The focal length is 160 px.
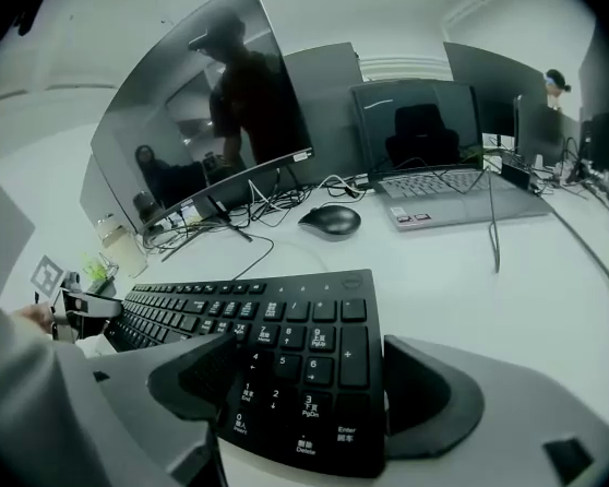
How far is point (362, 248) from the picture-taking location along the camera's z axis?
7.76 inches

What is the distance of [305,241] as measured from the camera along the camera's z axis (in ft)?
0.809

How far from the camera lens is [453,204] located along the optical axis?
0.204 meters

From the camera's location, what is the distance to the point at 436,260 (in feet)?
0.480

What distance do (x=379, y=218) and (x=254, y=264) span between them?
0.200 m

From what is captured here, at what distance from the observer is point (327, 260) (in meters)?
0.199

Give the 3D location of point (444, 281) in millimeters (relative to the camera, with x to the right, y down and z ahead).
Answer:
(132, 34, 125)

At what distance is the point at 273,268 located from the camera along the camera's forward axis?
218 millimetres

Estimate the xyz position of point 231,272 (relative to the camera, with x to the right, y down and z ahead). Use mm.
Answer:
(-113, 44, 242)

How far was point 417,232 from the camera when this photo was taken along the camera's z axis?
190 mm

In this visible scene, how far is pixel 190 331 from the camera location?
0.117m

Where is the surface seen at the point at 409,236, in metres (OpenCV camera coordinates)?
(0.132, -0.010, 0.188)

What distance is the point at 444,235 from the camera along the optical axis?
0.554 feet
